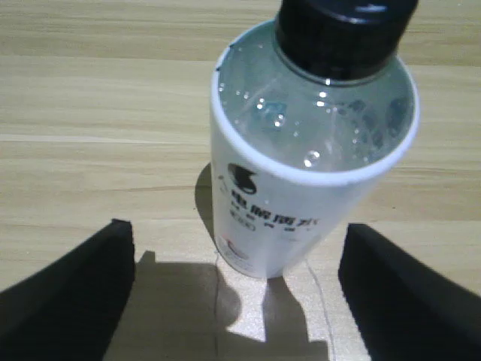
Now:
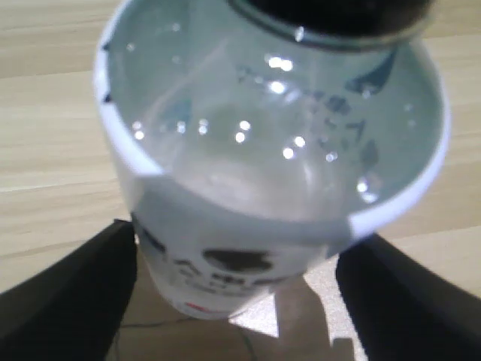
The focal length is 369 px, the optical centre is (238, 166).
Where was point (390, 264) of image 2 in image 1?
on the gripper
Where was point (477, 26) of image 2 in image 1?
out of view
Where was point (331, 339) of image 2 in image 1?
hidden
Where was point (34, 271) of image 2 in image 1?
[155, 203]
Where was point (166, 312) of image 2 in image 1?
hidden
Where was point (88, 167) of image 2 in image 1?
[196, 133]
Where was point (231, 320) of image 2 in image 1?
hidden
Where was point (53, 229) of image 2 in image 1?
[169, 174]
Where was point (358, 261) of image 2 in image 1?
on the gripper
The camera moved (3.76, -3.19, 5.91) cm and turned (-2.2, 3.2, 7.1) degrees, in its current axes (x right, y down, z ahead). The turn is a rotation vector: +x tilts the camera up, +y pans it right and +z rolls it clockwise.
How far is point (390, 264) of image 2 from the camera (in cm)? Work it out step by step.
Same point in image 1: it moves with the camera, so can't triangulate
Depth by eye ≈ 9.2 cm
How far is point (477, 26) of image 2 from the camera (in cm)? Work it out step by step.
Same point in image 1: out of view, so can't triangulate
Depth by eye ≈ 28.6 cm
